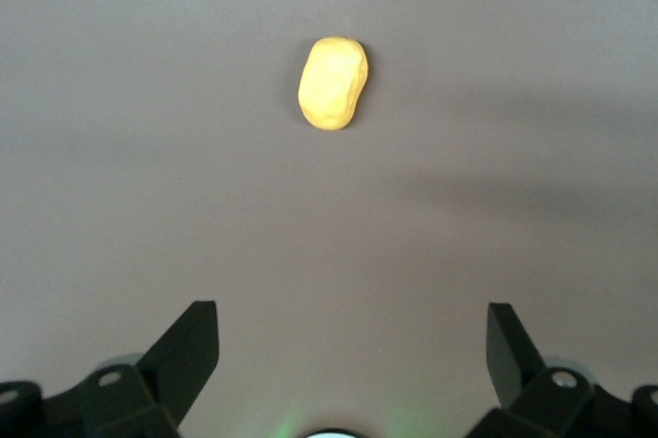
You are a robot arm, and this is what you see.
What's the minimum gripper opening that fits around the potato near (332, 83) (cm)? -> 6.1cm
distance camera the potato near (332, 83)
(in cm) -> 43.9cm
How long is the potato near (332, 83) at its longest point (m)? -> 0.094m
